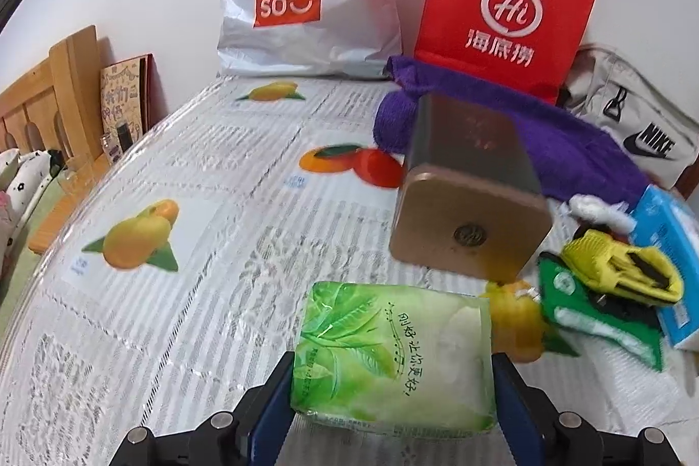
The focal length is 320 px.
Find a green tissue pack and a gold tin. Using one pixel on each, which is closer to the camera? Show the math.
Green tissue pack: at (395, 356), depth ≈ 10.5 cm
Gold tin: at (467, 218), depth ≈ 15.5 cm
Compare the depths: 10.5 < 15.5
Answer: green tissue pack
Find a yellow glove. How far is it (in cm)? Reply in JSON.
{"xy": [620, 264], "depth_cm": 17.3}
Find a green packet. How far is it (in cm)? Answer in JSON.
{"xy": [595, 320], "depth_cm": 17.3}
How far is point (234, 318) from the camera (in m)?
0.142
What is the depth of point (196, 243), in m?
0.163
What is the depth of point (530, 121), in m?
0.382
